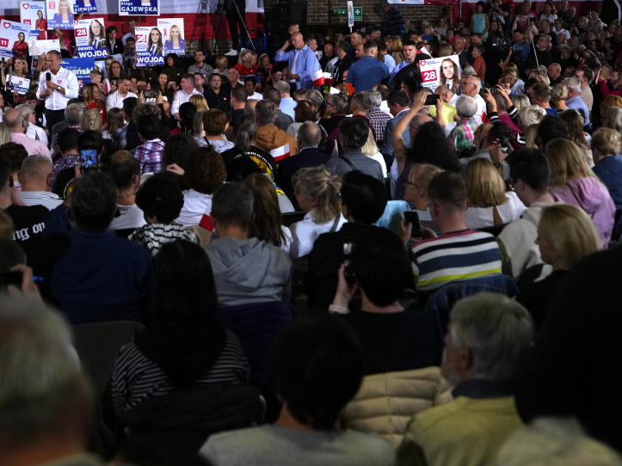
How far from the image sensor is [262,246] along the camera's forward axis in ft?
14.6

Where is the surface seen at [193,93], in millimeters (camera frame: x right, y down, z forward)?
(-1695, -2011, 12893)

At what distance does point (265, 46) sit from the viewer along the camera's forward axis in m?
19.2

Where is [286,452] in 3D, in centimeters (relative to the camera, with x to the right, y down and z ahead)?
(-6, 58, 239)

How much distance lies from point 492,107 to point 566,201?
4.54m

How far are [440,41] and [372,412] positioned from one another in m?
14.0

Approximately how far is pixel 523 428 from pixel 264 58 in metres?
15.2

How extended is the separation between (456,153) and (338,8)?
1397cm

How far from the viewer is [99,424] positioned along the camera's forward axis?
138 inches

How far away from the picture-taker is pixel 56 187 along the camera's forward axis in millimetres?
7144

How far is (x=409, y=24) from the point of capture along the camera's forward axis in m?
21.2

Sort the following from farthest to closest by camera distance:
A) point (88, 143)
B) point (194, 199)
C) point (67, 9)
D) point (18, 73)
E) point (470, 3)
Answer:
point (470, 3) > point (67, 9) > point (18, 73) > point (88, 143) > point (194, 199)

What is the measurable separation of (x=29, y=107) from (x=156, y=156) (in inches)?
106

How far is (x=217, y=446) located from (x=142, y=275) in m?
2.12

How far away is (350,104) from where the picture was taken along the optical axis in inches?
365

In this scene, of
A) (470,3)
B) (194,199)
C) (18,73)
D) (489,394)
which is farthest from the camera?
(470,3)

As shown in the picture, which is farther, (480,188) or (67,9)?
(67,9)

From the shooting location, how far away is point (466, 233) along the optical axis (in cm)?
441

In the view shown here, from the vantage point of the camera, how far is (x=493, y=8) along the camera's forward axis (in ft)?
67.2

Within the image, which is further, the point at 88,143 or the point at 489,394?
the point at 88,143

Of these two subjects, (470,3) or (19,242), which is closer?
(19,242)

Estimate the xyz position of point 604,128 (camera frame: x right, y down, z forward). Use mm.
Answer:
(2194, -782, 6691)

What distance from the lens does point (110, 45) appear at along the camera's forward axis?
55.7ft
